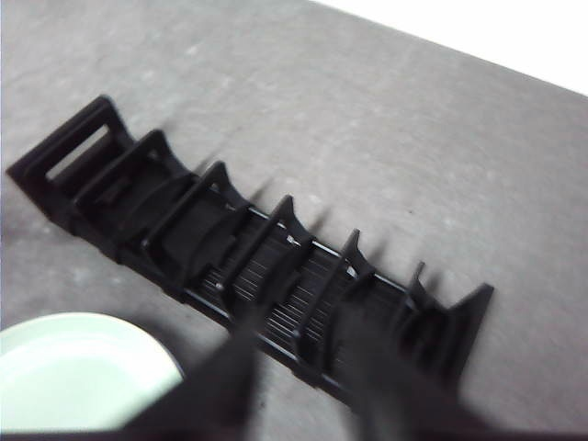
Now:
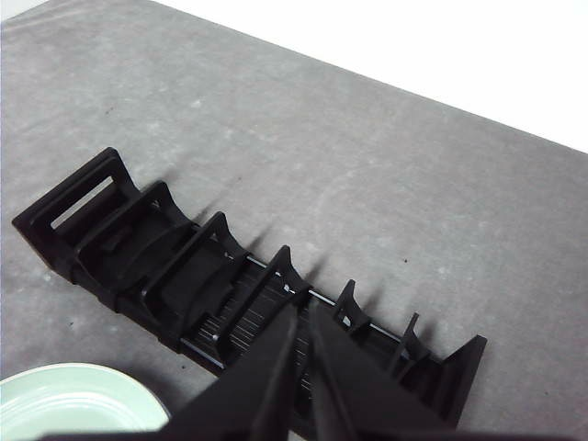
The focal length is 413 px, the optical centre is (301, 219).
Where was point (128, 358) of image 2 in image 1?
[133, 308]
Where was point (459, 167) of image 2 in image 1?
[468, 116]
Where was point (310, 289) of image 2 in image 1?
[314, 240]
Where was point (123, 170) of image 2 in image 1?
[118, 119]
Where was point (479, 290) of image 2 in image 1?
[485, 241]
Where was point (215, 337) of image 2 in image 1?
[219, 287]
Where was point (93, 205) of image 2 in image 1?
[88, 155]
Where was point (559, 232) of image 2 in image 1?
[570, 182]
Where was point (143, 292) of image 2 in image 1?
[144, 243]
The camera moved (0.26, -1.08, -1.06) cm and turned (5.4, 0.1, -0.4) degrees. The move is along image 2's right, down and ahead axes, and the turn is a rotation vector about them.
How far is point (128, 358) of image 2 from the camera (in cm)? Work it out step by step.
In image 1: (133, 308)
Lens distortion: small
With the camera's turn undone = (133, 308) rotated by (-5.4, -0.1, 0.4) degrees = (127, 349)
Shift in y = 349 - 358 = -9 px, too small to triangulate
Estimated depth ≈ 37.7 cm
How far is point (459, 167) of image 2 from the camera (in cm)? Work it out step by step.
In image 1: (468, 116)
Lens distortion: small
With the camera's turn undone = (468, 116) rotated by (-5.4, -0.1, 0.4) degrees = (465, 158)
Shift in y = 158 - 167 = -9 px, too small to triangulate
Estimated depth ≈ 53.8 cm
